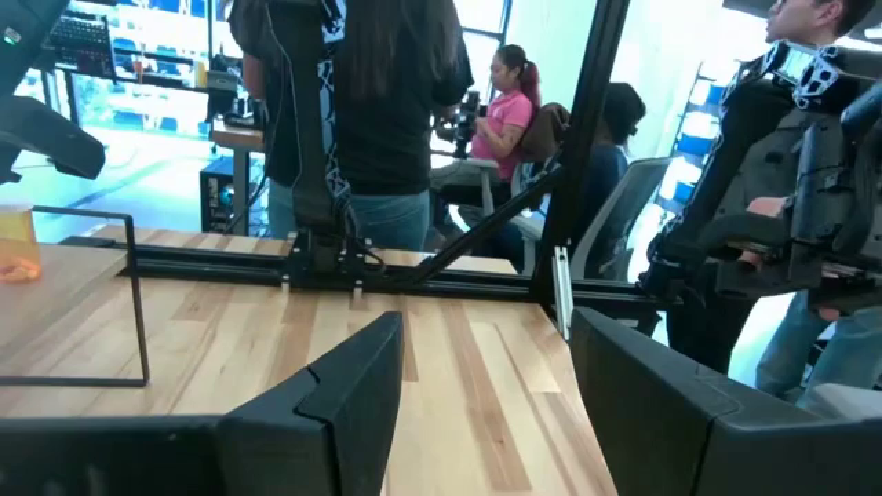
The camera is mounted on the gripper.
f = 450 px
Figure out the distance from the fingertips to the small orange bottle. (in cm)
=> 38.0 cm
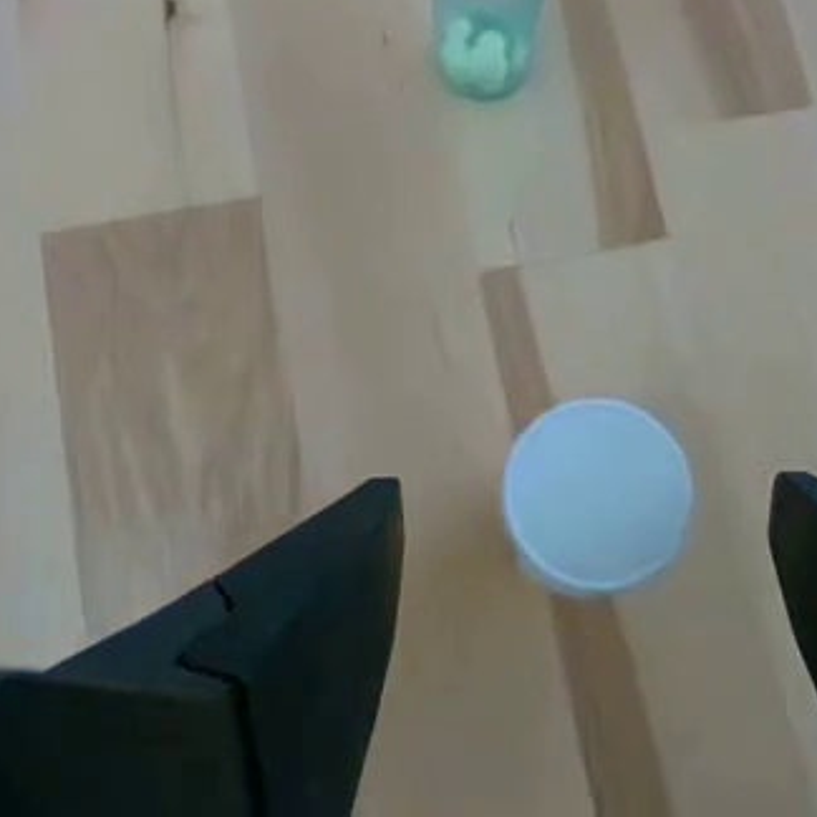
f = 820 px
Figure out the distance from the fingertips to the white cap at pixel (x=596, y=472). (in cm)
=> 0.7 cm
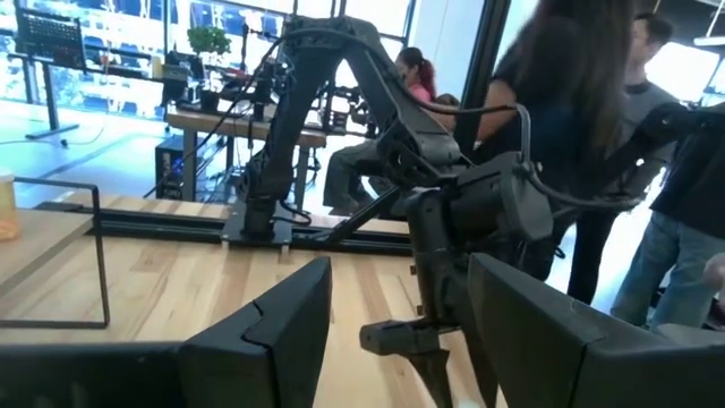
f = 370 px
Figure out the distance from the fingertips to the small orange bottle. (in cm)
=> 38.4 cm
